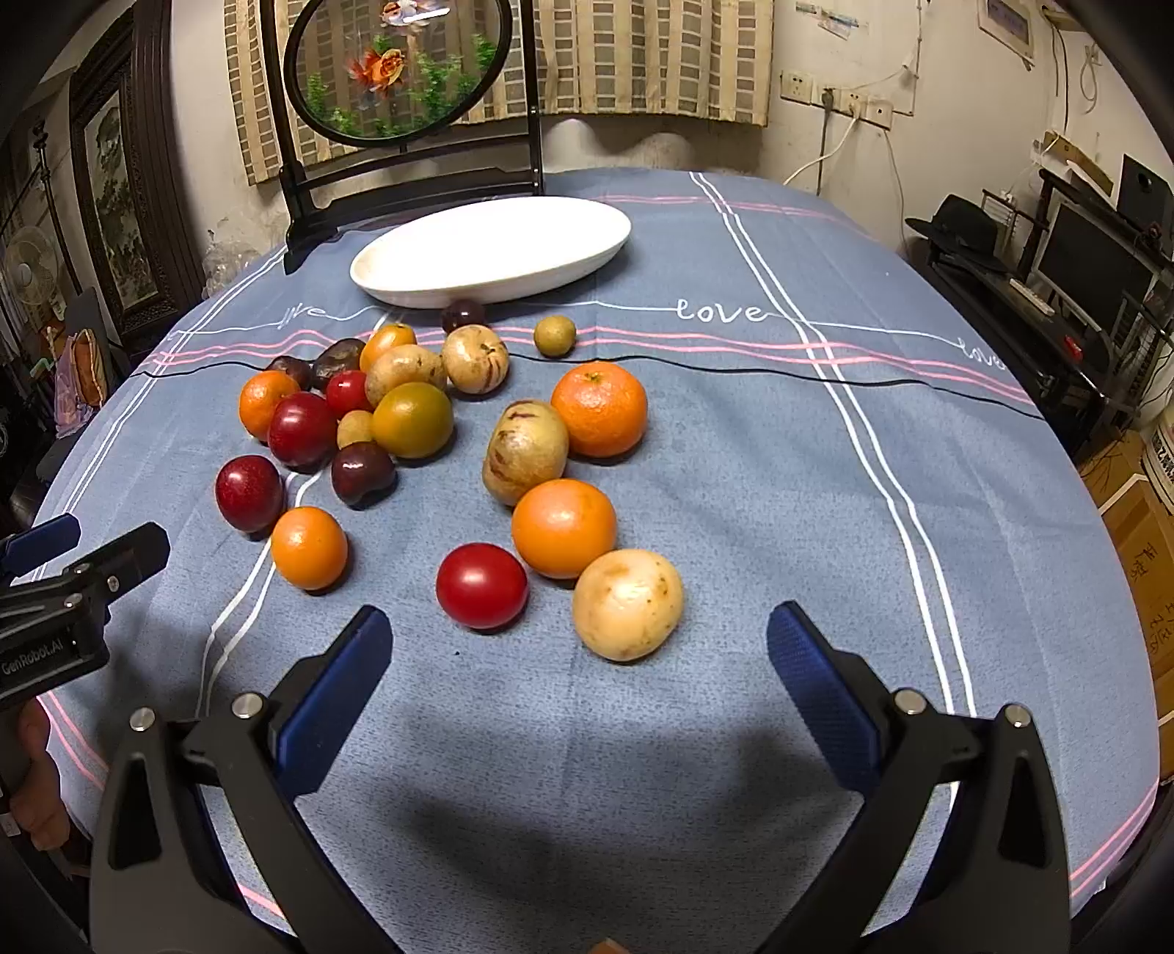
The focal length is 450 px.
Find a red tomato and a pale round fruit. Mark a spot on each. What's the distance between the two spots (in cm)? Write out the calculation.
Red tomato: pixel (483, 588), depth ≈ 15.0 cm
Pale round fruit: pixel (629, 597), depth ≈ 13.4 cm
Offset in the image plane ≈ 4.9 cm
Depth offset = 15.0 − 13.4 = 1.6 cm
Straight-line distance = √(offset in the image plane² + depth offset²) = √(4.9² + 1.6²) = 5.2 cm
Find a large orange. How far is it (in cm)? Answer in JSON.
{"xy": [263, 392], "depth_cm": 21.7}
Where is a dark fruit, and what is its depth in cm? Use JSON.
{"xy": [365, 468], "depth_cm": 19.5}
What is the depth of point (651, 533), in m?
0.186
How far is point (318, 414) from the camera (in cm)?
21.2
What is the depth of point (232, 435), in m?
0.243
